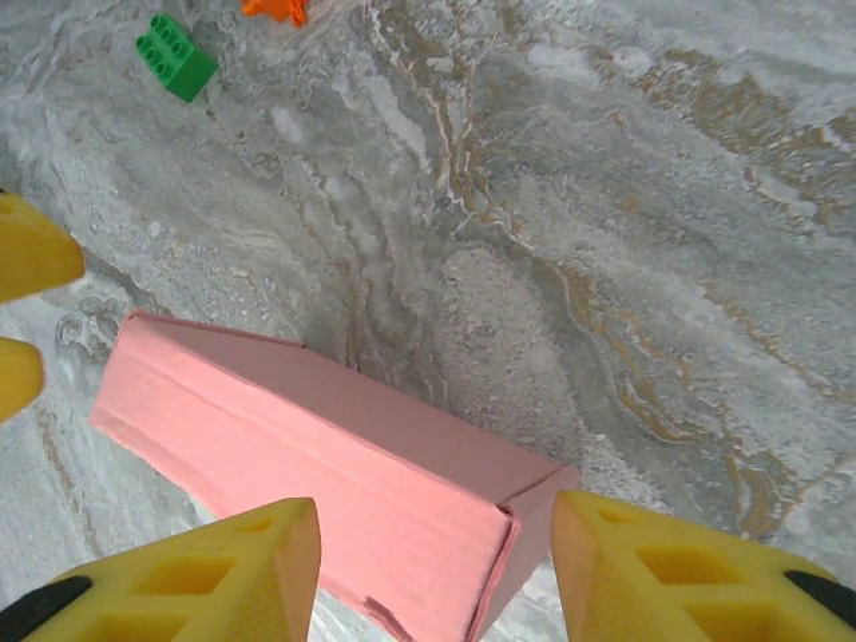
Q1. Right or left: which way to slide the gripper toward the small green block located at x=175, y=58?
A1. left

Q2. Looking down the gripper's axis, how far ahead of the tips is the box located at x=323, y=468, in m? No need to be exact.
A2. I'd say 0.04 m.

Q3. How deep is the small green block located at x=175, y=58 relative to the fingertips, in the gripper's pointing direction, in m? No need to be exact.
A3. I'd say 0.29 m.

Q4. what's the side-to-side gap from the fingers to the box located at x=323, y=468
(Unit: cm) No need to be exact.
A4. Probably 3 cm to the left.

